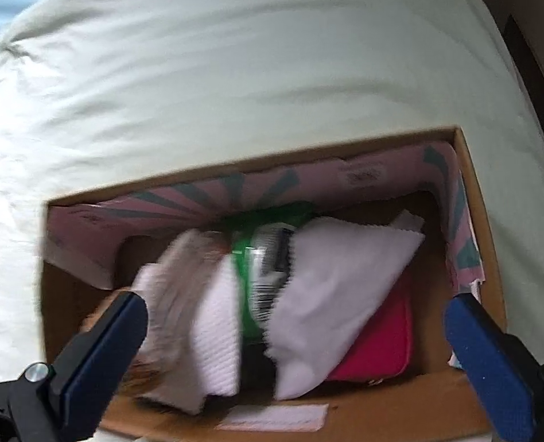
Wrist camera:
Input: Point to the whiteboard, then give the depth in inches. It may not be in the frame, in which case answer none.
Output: none
Input: Point to a grey-white cloth, then give the depth in inches. It may not be in the frame, in which case answer none.
Output: [339, 298], 8 inches
